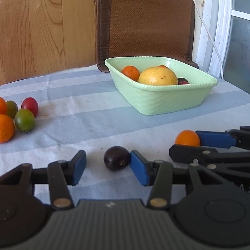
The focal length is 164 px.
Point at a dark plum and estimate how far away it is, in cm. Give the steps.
Pixel: (116, 158)
Edges: (104, 163), (129, 153)
Span in the image = sqrt((129 - 104)^2 + (163 - 153)^2) = 27 px
Actual span: about 2.6 cm
Depth = focal length * actual span / span in the image = 164 * 2.6 / 27 = 15.8 cm
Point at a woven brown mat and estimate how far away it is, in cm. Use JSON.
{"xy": [145, 18], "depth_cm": 42.5}
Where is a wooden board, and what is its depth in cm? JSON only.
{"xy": [19, 14], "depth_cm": 31.1}
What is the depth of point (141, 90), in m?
0.205
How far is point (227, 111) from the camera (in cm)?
26.0
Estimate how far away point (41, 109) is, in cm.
25.0
